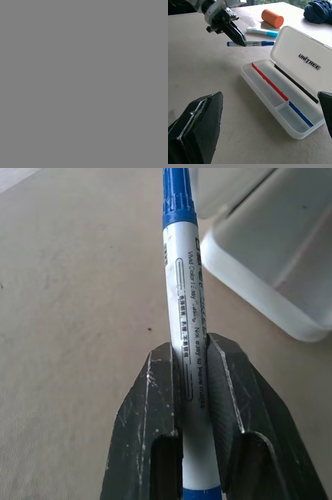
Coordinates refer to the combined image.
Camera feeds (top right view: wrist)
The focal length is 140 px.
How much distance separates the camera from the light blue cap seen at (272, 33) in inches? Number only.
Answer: 18.2
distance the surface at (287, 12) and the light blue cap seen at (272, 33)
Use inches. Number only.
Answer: 12.5
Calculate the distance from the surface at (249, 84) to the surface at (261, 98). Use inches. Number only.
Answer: 1.9
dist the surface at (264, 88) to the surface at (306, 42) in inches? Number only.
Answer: 5.2
